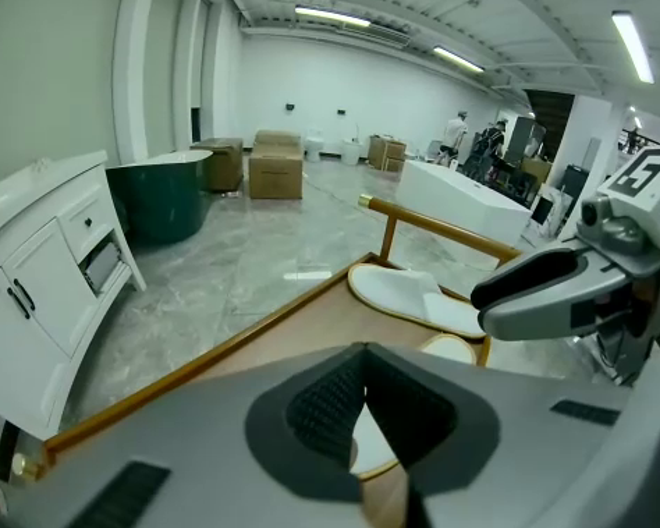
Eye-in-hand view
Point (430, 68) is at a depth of 3.09 meters.
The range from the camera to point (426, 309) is 0.33 meters.
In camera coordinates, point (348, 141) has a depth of 3.92 meters.
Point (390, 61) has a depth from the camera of 3.11 meters.
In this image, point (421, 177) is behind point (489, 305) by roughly 1.91 meters.
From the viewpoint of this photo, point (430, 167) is 2.12 meters away.
